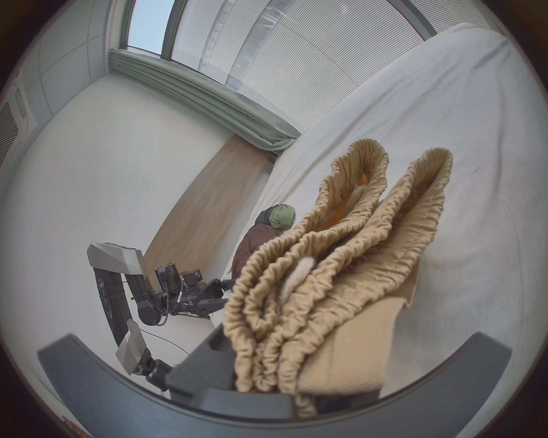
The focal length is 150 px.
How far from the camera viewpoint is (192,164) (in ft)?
3.35

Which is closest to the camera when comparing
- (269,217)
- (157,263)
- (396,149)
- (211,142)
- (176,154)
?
(396,149)

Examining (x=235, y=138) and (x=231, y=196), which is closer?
(x=231, y=196)

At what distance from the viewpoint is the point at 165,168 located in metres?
0.91

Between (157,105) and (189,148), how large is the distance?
2.272 feet

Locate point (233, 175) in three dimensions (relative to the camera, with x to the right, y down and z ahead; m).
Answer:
(-0.317, -0.349, 1.132)

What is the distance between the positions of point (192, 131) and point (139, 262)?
49.89 inches

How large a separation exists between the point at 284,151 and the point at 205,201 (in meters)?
0.80

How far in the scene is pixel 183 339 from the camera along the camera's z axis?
67.1 cm

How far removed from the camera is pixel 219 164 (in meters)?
1.10

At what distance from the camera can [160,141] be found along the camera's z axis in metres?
0.93

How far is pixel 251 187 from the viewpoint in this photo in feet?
3.83

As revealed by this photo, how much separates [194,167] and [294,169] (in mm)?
777

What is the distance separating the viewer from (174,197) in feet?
2.95

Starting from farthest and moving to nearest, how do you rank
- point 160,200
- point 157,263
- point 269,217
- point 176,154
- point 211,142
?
point 211,142 > point 176,154 > point 160,200 > point 157,263 > point 269,217

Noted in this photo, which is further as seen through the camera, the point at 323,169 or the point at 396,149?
the point at 323,169

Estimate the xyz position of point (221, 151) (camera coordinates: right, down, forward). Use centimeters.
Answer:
(-43.5, -56.6, 114.0)

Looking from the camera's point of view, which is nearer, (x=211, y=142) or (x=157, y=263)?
(x=157, y=263)

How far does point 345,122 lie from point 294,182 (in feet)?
1.20

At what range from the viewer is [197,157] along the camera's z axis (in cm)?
105.8

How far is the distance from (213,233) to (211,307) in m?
0.74

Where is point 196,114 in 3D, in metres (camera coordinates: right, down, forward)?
(-0.745, -1.015, 1.148)

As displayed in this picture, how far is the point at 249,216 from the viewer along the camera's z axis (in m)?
1.12
